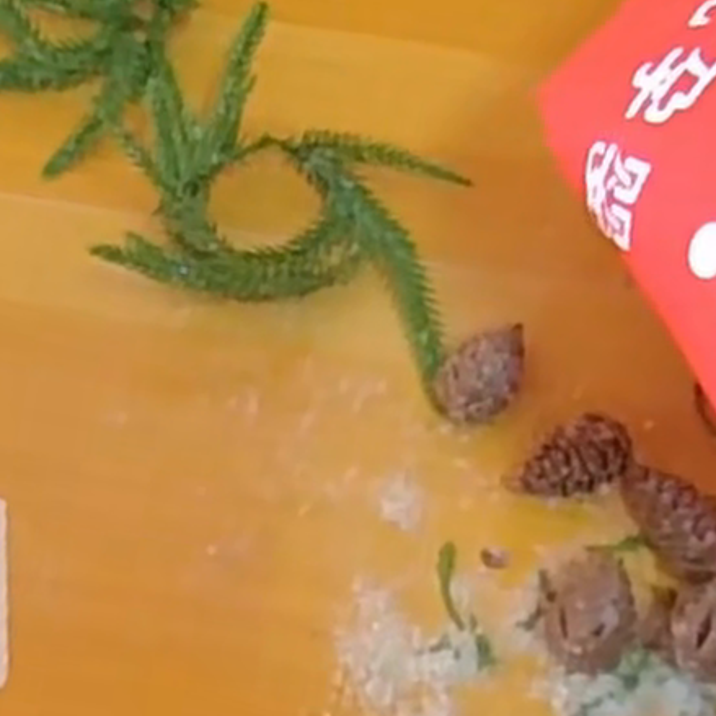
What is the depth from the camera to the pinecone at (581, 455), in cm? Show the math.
Edge pixels: (516, 488), (627, 431)
Actual span parallel to the image plane ≈ 3.7 cm
Apparent span = √((627 - 516)² + (488 - 431)²) = 125 px
Focal length ≈ 1300 px
Distance from the camera = focal length · actual span / apparent span = 1300 · 3.7 / 125 = 38.5 cm
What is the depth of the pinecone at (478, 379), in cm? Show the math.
Edge pixels: (482, 330), (482, 424)
Actual span parallel to the image plane ≈ 2.9 cm
Apparent span = 424 - 330 = 94 px
Distance from the camera = focal length · actual span / apparent span = 1300 · 2.9 / 94 = 40.1 cm
